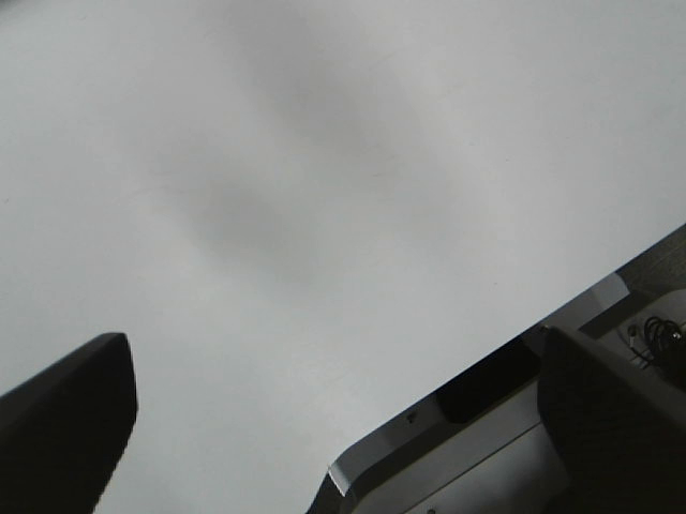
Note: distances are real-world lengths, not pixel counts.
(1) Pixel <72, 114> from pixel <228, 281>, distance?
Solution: roughly 13.4 centimeters
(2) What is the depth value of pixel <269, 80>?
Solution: roughly 32.0 centimeters
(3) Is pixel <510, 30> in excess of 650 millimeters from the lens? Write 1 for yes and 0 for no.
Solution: 0
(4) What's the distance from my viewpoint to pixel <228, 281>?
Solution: roughly 33.0 centimeters
